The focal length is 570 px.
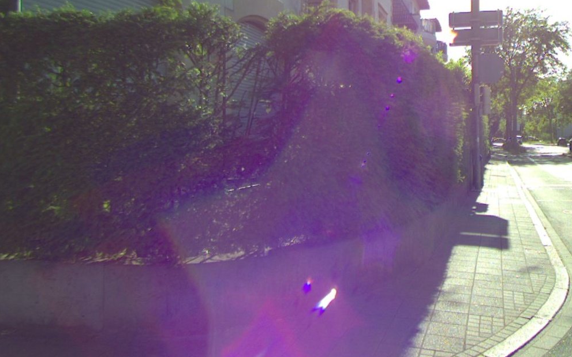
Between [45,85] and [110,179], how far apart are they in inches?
32.5

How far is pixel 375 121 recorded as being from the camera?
5183 millimetres

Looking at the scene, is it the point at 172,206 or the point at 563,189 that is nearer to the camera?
the point at 172,206

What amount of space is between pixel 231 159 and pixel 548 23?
67952mm

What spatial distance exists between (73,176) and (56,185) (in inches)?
6.3

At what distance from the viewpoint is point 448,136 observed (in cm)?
733

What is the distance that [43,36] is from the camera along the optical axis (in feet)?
15.4

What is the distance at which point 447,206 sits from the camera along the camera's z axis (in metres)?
8.93

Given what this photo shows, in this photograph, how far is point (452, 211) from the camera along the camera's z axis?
987 centimetres

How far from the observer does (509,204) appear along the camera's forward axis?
485 inches

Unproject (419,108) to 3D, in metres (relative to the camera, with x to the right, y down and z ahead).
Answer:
(1.46, -0.73, 6.06)

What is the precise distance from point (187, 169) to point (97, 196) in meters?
0.67

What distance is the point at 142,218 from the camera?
4.45 metres

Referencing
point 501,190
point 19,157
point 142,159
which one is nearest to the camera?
point 142,159

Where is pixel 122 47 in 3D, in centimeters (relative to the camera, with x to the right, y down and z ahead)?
(-117, -93, 436)

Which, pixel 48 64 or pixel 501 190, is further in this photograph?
pixel 501 190

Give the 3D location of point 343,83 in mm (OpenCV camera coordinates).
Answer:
(550, -865, 5330)

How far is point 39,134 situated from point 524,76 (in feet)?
244

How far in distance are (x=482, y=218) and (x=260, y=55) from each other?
685 centimetres

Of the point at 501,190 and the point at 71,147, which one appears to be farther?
the point at 501,190

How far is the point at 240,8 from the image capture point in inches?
372

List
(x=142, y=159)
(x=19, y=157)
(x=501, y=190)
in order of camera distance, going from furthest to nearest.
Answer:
(x=501, y=190), (x=19, y=157), (x=142, y=159)

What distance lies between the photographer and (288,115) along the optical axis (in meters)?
4.62
